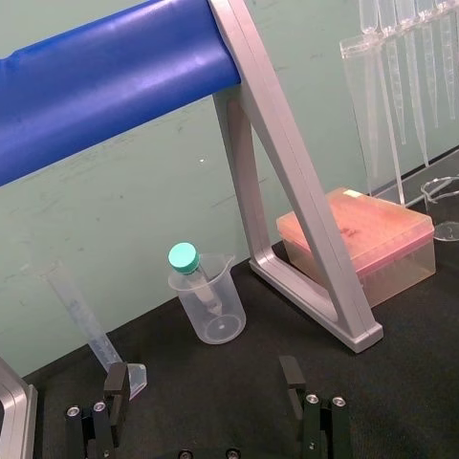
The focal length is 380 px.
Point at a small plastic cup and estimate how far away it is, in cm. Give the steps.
Pixel: (211, 308)
Opposite edges: (186, 313), (234, 286)
Span in the image = sqrt((234 - 186)^2 + (313 - 286)^2) = 55 px
Actual span: about 5.0 cm
Distance = focal length * actual span / span in the image = 380 * 5.0 / 55 = 34.5 cm
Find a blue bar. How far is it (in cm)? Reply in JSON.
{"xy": [54, 106], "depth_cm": 24.1}
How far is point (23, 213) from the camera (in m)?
0.639
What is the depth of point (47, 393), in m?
0.395
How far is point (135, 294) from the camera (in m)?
0.738
